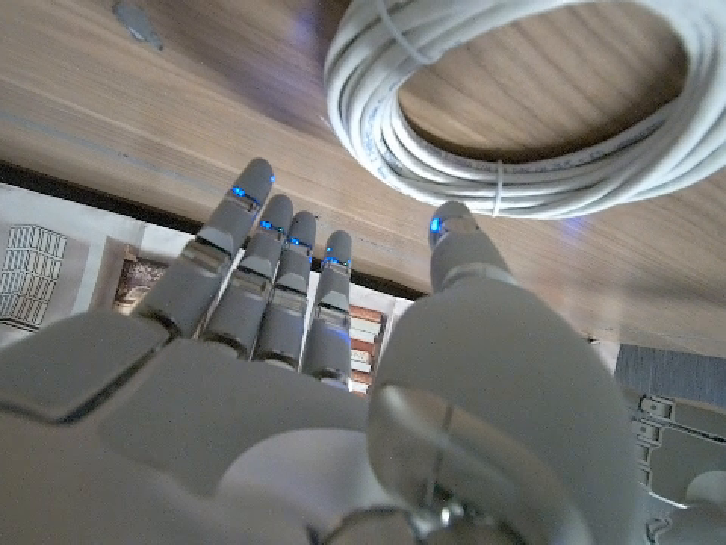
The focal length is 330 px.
viewer distance to the point at <666, 65>: 0.119 meters
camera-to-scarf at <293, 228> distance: Scarf not visible
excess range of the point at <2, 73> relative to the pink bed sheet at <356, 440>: No pink bed sheet in view
the point at <498, 205> depth: 0.178 meters
